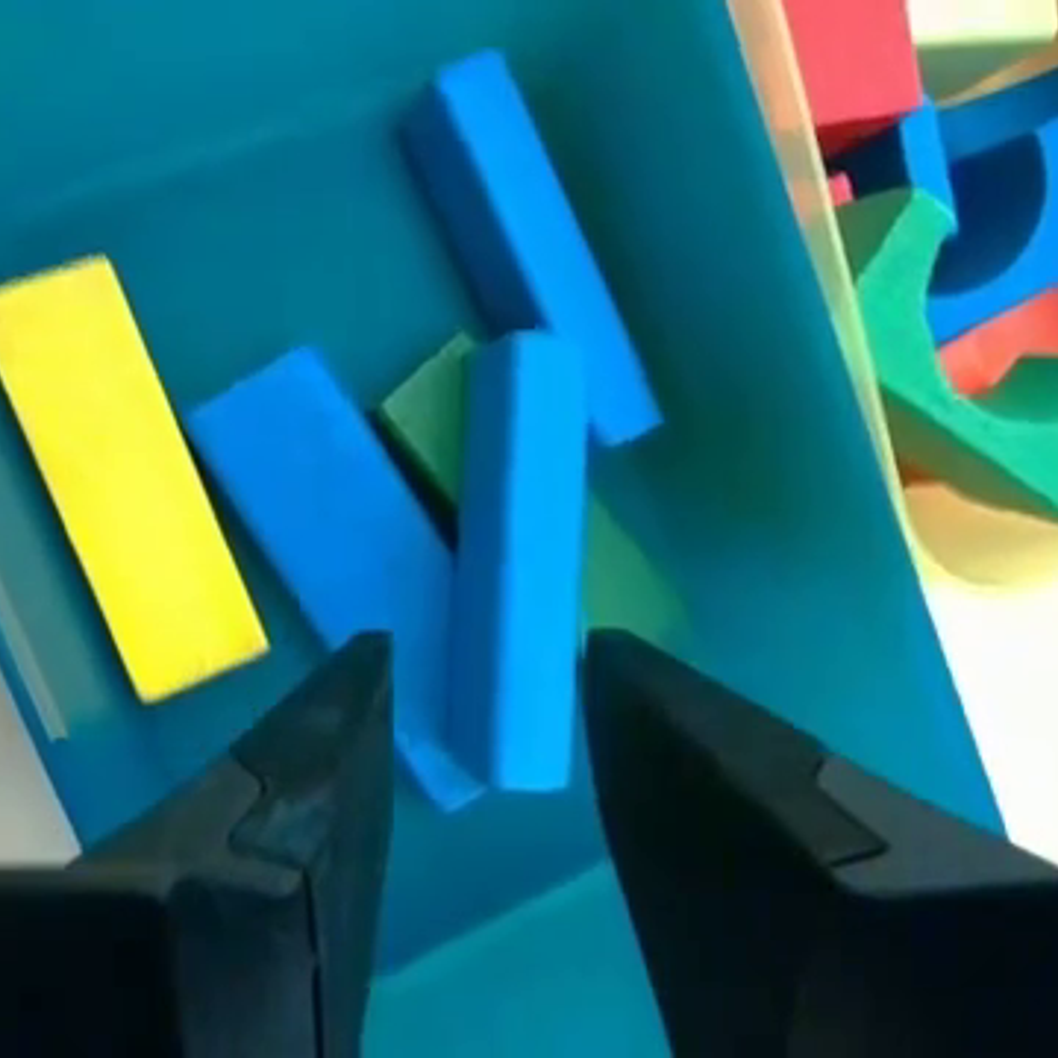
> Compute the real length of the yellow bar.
About 74 millimeters
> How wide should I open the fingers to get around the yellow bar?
About 24 millimeters
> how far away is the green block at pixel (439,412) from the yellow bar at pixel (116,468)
About 58 millimeters
